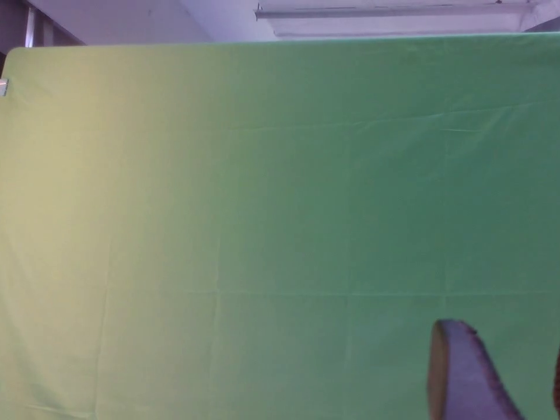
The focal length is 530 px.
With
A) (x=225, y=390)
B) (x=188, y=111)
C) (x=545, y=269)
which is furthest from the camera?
(x=188, y=111)

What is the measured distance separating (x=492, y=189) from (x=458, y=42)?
20.7 cm

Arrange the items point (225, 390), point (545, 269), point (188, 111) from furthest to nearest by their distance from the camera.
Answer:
point (188, 111)
point (225, 390)
point (545, 269)

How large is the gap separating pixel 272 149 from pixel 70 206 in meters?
0.335

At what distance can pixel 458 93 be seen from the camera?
27.11 inches

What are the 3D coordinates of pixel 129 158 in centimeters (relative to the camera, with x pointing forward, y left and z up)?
(83.2, 22.7, 7.8)

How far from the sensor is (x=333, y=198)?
0.714 m

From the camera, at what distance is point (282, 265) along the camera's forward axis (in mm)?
718

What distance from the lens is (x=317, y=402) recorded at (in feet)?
2.192

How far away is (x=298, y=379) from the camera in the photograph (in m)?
0.681

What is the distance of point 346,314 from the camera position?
2.227 feet

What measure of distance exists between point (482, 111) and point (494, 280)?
219mm

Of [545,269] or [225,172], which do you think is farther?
[225,172]

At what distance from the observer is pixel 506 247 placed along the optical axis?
63.4cm

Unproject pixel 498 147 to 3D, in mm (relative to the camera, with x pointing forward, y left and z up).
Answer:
(660, -279, 81)

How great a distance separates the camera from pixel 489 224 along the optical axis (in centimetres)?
64.6

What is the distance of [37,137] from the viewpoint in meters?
0.903

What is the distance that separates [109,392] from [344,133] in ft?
1.598

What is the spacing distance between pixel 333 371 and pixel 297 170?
0.273 meters

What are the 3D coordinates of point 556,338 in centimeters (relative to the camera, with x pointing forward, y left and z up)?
(59.6, -32.4, -15.1)

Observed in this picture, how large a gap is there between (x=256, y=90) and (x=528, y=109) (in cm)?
37.5

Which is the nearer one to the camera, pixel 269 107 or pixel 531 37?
pixel 531 37
